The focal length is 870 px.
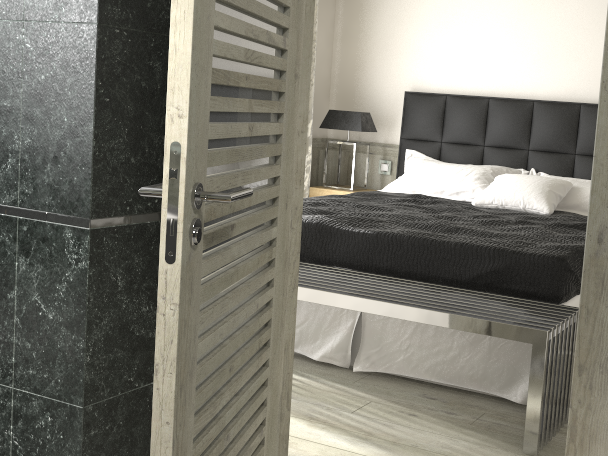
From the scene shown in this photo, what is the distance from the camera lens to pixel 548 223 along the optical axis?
5.49 meters

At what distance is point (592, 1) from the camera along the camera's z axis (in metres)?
6.82

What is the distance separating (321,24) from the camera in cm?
794

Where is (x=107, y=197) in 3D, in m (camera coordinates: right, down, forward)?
(-0.56, -0.09, 2.62)

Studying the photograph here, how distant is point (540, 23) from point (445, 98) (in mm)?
1030

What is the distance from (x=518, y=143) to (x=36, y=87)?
5.17m

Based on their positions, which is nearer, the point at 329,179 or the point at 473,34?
the point at 473,34

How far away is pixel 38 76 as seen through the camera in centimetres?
264

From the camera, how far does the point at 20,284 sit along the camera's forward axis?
2753 mm

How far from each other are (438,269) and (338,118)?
10.9ft

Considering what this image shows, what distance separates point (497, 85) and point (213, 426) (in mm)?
5603

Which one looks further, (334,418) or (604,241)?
(334,418)

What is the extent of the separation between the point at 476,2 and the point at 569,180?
186 cm

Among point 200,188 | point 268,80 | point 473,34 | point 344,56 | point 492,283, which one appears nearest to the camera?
point 200,188

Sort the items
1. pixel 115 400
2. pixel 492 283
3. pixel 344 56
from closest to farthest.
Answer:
pixel 115 400 < pixel 492 283 < pixel 344 56

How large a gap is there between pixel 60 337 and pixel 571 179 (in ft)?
15.9

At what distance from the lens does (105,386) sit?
8.94 feet

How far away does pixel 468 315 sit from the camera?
3.93m

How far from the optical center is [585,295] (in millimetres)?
2233

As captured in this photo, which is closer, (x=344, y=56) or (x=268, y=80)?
(x=268, y=80)

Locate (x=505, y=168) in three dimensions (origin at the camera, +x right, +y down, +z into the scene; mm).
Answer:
(1654, -489, 7038)

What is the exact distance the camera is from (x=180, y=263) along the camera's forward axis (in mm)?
1977

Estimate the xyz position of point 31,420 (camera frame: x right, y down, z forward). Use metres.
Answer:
(-0.81, 0.58, 2.78)
